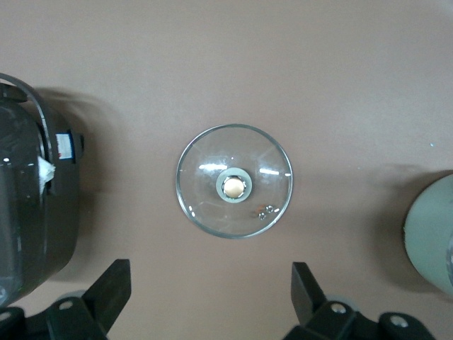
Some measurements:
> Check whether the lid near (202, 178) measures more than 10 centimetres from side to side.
Yep.
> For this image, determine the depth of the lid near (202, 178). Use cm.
Around 57.4 centimetres.
